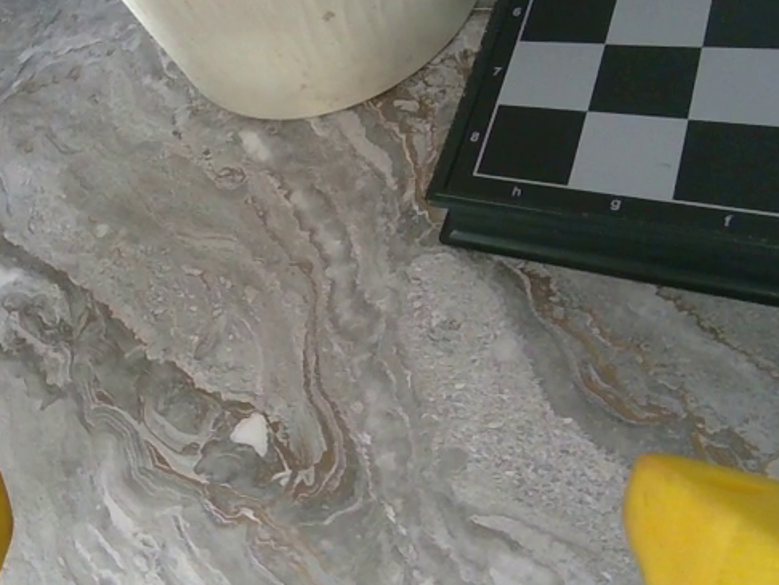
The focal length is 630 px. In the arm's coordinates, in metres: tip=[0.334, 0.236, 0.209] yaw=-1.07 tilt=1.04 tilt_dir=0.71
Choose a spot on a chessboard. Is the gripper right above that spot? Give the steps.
Chessboard: at (635, 140)
Going straight down, the gripper lands at: (482, 583)
Gap right in the image ~ 0.096 m
Gap up in the image ~ 0.158 m
Image right, in the arm's axes = (cos(yaw), sin(yaw)) = (cos(-1.07), sin(-1.07)) = (0.480, -0.877)
Image up, in the arm's axes = (-sin(yaw), cos(yaw)) = (0.877, 0.480)
Move = gap right * image right + gap up * image up = 0.096 * (0.480, -0.877) + 0.158 * (0.877, 0.480) = (0.185, -0.008) m
Goal = tip + move = (0.334, 0.236) + (0.185, -0.008) = (0.519, 0.228) m
Distance to move = sqrt(0.185**2 + (-0.008)**2) = 0.185 m
Lined up (within 0.02 m)? 0.185 >= 0.02, so no
